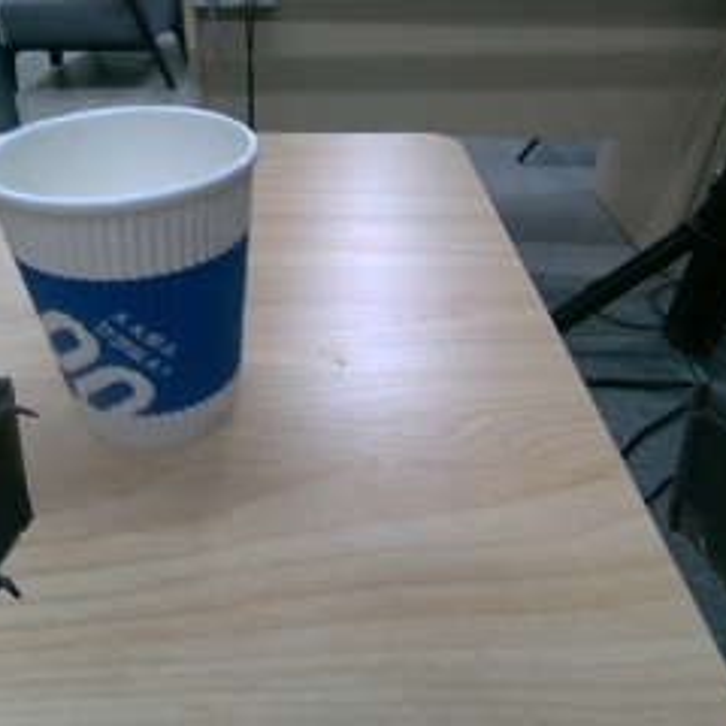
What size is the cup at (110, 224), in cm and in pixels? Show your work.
Physical size ≈ 10.6 cm
Edges: (94, 427), (120, 108)
Size in pixels = √((120 − 94)² + (427 − 108)²) = 320 px
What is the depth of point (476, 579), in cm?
17.7
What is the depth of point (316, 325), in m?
0.279
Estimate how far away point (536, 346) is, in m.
0.264
